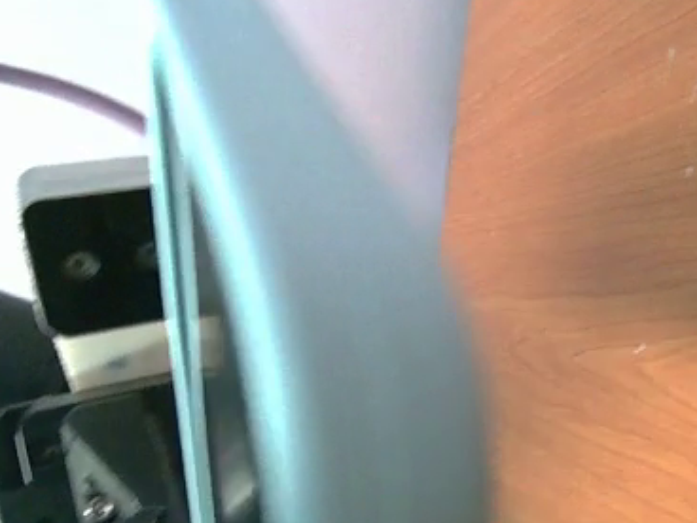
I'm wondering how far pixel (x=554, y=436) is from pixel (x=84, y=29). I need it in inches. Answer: 21.4 inches
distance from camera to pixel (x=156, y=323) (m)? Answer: 0.219 metres
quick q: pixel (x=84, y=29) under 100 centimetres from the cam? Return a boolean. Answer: True
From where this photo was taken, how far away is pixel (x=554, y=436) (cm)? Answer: 40.2 centimetres
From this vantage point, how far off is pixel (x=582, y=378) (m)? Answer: 0.379 metres
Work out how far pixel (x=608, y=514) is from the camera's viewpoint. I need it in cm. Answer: 33.4 centimetres
